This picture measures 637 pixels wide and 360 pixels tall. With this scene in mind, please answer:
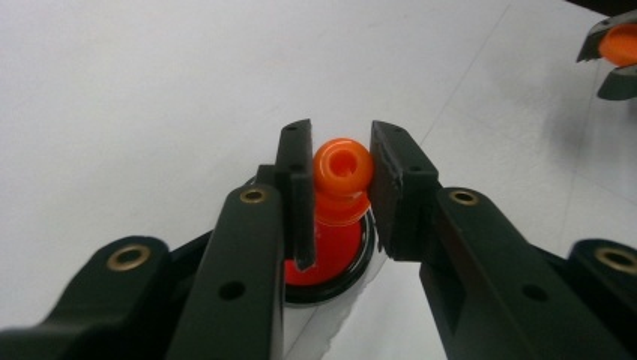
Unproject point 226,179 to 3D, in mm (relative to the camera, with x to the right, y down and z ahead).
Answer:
(-48, -1, 170)

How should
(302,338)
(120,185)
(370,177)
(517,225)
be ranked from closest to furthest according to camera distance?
(370,177), (302,338), (120,185), (517,225)

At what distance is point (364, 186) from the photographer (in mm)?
104

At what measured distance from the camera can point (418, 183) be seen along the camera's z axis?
0.264 ft

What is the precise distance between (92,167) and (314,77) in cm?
14.2

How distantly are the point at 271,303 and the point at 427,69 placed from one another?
0.240 meters

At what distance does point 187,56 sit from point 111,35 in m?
0.053

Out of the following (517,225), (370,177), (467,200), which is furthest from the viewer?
(517,225)

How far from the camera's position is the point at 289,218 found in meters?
0.082

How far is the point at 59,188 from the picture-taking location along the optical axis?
155 mm

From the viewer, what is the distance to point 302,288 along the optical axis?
13.3cm

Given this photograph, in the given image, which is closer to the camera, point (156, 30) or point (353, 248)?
point (353, 248)

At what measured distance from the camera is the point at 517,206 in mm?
188

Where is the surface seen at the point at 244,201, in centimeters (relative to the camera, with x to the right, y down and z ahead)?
(-1.7, 0.5, 7.4)

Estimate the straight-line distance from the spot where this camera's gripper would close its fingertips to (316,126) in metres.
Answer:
0.095

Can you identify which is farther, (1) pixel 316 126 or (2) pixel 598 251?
(1) pixel 316 126

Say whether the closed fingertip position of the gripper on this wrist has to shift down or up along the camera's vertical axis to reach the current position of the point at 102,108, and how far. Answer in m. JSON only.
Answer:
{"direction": "up", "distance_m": 0.036}

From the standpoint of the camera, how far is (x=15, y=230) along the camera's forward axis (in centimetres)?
14.2

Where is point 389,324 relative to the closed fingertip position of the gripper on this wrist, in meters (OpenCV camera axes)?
(0.026, 0.068, 0.034)

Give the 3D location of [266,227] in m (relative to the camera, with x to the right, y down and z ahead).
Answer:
(-0.010, 0.009, 0.066)

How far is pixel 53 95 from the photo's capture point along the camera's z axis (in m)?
0.184

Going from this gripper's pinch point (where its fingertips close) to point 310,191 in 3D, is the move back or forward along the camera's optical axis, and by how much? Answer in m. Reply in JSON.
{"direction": "back", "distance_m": 0.027}

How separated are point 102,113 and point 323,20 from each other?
0.574 ft

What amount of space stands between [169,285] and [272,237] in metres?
0.022

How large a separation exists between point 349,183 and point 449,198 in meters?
0.035

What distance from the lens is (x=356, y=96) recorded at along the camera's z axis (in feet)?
0.718

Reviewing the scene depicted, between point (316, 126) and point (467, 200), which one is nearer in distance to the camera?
point (467, 200)
